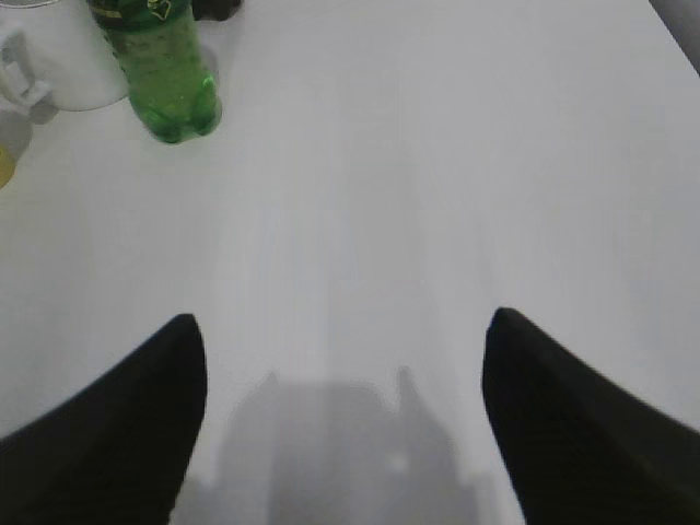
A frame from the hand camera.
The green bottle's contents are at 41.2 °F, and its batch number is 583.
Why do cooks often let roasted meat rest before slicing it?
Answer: Resting helps the meat keep more of its juices when it is cut.
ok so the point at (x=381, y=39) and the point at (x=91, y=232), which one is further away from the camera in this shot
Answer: The point at (x=381, y=39).
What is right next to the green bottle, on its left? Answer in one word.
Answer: Mug
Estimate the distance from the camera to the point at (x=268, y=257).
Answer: Roughly 33.2 cm.
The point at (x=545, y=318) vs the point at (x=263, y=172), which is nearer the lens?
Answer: The point at (x=545, y=318).
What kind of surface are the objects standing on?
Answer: They are standing on a smooth, shiny white surface.
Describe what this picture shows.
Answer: Two dark gripper fingers reach over a mostly empty white surface, with a white mug and a green bottle near the top left corner.
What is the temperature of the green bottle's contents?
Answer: 41.2 °F
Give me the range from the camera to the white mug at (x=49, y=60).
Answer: Roughly 35.7 cm.
